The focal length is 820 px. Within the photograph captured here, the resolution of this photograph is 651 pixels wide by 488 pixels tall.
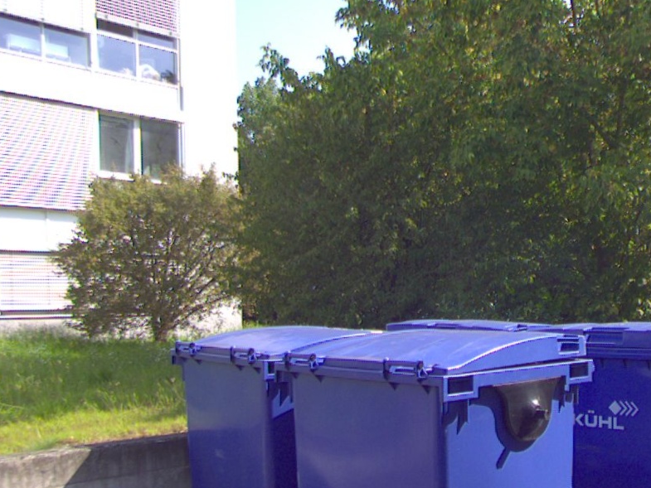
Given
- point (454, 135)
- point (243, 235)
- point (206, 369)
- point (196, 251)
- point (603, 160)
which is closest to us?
point (206, 369)

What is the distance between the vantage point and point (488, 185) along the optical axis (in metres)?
9.02

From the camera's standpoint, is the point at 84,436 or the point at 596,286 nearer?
the point at 84,436

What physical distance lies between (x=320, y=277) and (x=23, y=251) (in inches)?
356

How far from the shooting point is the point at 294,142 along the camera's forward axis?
10.5 metres

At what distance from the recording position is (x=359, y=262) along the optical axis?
394 inches

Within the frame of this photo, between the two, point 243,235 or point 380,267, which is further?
point 243,235

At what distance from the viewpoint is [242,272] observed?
11.9m

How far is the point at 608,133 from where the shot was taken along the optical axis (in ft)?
30.1

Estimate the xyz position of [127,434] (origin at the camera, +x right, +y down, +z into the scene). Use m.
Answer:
(-1.31, 1.22, 5.55)

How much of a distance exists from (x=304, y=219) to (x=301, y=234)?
0.31m

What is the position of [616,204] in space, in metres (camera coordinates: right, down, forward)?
(3.08, -0.41, 8.50)

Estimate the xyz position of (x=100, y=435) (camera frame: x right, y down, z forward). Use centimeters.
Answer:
(-145, 120, 544)

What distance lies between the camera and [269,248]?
11.8 m

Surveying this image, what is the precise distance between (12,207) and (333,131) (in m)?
10.5

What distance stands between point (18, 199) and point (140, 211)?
14.3ft

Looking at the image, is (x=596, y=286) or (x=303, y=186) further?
(x=303, y=186)

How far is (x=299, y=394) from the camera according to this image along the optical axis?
4.04 metres

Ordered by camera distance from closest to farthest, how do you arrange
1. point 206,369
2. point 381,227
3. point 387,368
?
point 387,368 → point 206,369 → point 381,227

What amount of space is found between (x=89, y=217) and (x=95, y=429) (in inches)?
355

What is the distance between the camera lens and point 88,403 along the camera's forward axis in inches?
267

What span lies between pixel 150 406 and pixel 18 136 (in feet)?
40.1

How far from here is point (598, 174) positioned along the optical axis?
24.2ft
